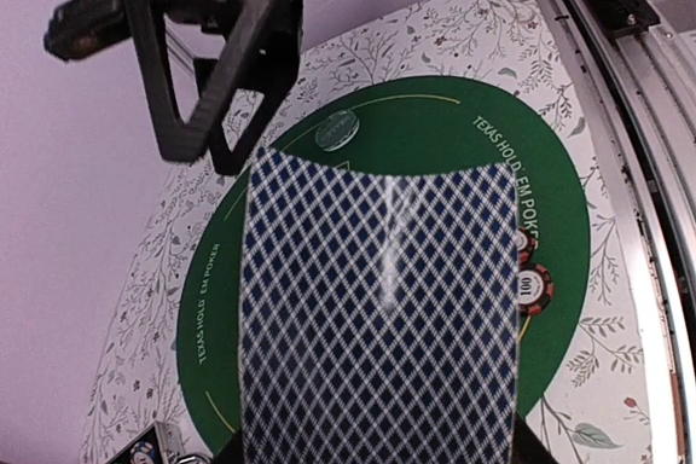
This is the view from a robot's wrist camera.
Right now, the metal rail at pixel (677, 215) is twenty-eight centimetres from the gripper tips.
Relative to the jaws and in their own frame, the deck at pixel (381, 324) is zero centimetres to the left, four centimetres up and one centimetre back.
